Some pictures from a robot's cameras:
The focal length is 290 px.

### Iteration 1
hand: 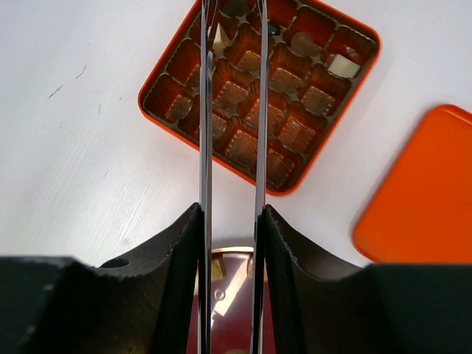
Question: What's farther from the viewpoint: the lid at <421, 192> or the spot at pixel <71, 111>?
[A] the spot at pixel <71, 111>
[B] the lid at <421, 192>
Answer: A

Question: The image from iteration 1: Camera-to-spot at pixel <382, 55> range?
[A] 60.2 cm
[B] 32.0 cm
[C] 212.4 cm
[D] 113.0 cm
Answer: B


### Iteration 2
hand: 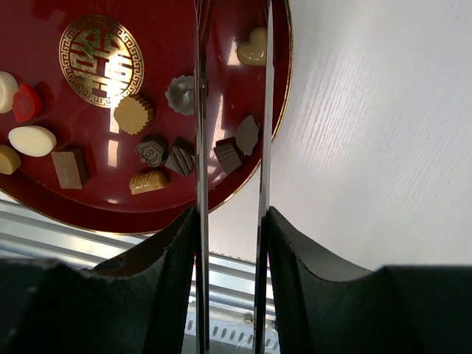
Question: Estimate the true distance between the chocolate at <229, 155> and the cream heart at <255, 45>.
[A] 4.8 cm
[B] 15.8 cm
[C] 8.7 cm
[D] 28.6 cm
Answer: C

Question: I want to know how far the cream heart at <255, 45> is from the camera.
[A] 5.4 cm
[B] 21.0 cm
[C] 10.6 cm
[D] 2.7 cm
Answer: B

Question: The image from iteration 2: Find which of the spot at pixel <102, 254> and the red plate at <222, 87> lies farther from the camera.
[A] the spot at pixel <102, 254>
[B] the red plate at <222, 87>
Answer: A

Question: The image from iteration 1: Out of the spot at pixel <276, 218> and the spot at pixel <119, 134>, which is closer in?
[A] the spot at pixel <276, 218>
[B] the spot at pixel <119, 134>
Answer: A

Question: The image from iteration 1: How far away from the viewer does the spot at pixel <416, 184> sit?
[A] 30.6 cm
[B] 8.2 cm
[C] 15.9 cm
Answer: A

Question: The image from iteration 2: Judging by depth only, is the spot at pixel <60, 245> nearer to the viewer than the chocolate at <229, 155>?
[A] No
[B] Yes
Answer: A

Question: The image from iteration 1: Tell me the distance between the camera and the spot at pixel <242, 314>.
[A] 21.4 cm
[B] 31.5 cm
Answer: B

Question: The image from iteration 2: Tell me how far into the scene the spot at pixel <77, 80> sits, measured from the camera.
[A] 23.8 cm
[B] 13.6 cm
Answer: A

